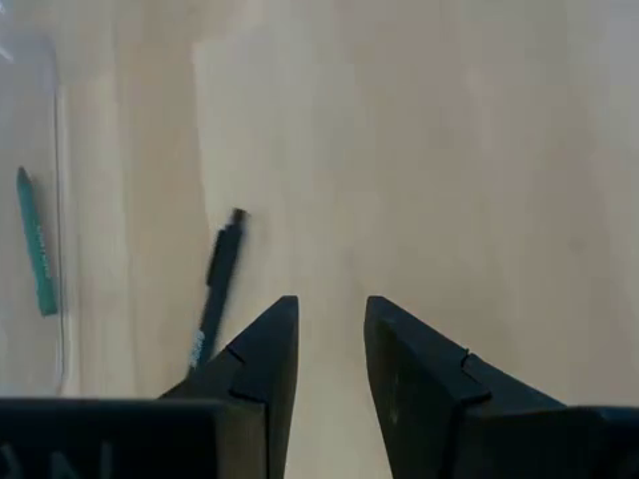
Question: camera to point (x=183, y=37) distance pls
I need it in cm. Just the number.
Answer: 24.3

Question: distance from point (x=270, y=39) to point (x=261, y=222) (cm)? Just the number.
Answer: 10.2

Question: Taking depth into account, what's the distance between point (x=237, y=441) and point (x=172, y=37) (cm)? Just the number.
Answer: 25.7

